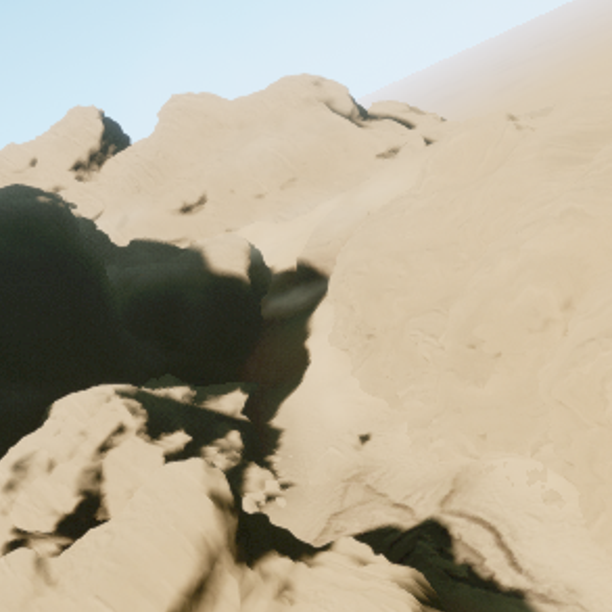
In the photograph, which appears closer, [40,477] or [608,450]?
[608,450]

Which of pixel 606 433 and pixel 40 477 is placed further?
pixel 40 477

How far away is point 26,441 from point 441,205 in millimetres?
33144

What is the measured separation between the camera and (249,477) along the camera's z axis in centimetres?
4567

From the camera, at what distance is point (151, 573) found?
24.2 metres

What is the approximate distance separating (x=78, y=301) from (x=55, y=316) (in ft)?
9.25

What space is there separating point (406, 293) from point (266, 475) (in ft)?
52.9

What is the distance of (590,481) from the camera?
32.1 m

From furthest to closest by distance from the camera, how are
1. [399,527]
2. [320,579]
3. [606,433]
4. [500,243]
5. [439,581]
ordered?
[500,243] → [399,527] → [439,581] → [606,433] → [320,579]

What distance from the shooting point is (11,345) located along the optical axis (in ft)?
177

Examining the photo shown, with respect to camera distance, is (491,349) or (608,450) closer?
(608,450)

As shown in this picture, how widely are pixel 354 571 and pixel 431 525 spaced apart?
1112 centimetres

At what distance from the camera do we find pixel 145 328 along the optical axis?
68.2 metres

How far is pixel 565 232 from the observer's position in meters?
35.1

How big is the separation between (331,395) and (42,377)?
24.0m

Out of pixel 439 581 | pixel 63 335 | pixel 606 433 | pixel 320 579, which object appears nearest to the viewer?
pixel 320 579

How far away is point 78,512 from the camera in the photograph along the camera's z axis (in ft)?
128

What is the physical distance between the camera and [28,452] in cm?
4068

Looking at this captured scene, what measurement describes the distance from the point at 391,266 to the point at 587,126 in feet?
50.0

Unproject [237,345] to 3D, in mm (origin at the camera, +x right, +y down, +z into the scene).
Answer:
(-7390, 4050, 67760)

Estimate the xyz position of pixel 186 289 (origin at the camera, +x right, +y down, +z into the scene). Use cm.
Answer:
(-1277, -173, 6874)

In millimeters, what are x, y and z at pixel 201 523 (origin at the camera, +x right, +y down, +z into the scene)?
(-4248, 8556, 26096)

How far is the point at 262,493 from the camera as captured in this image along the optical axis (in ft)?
143
